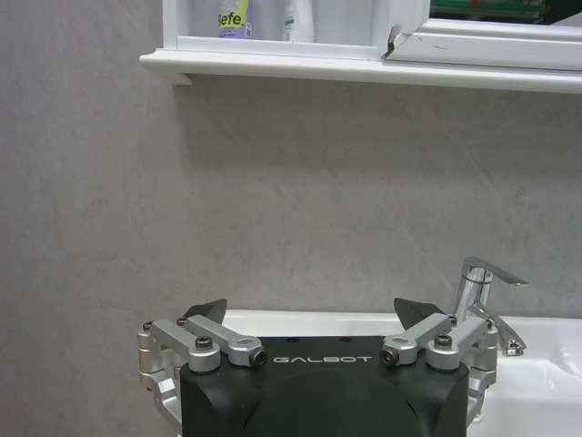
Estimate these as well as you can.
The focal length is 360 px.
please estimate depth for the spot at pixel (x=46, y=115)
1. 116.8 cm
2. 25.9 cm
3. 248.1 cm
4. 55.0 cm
4. 55.0 cm

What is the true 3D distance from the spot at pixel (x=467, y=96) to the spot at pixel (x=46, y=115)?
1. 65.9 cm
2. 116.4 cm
1. 65.9 cm

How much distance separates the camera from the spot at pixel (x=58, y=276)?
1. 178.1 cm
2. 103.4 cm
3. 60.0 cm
3. 60.0 cm

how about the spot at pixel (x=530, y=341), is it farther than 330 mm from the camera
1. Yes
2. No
1. Yes

